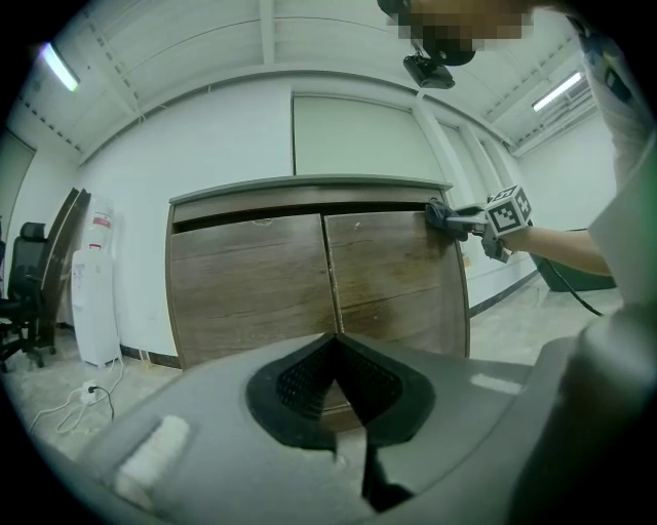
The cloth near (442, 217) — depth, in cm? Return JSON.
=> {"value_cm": 32.4}
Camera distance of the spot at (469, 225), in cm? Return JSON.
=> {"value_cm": 27.4}
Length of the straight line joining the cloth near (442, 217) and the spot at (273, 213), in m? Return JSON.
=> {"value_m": 0.398}
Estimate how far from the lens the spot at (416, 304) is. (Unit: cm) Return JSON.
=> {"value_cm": 32.2}
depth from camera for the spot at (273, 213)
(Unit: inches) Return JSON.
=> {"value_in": 12.1}
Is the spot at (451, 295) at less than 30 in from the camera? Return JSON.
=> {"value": true}
